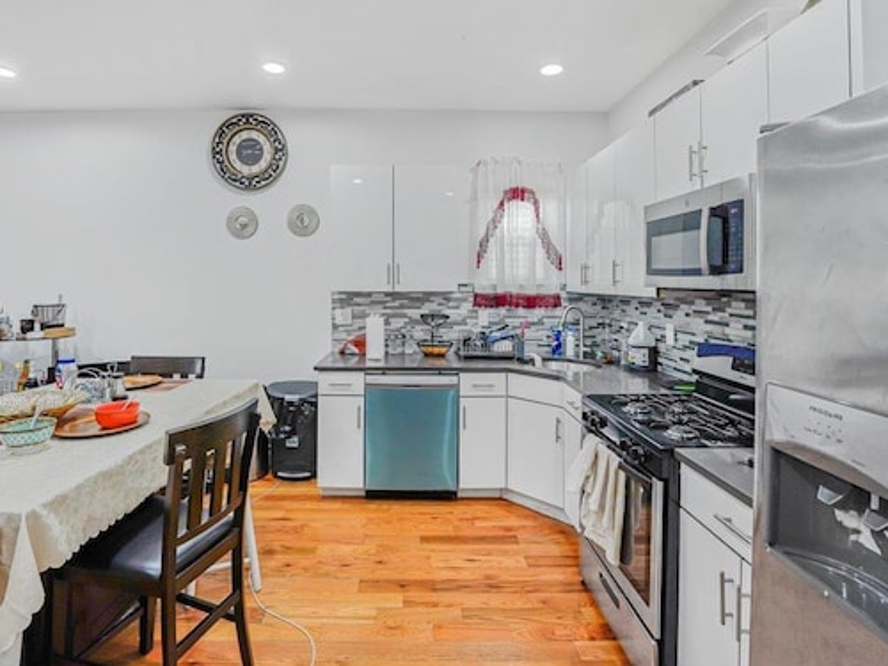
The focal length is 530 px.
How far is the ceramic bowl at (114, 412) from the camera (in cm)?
190.8
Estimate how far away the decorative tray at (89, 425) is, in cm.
190.3
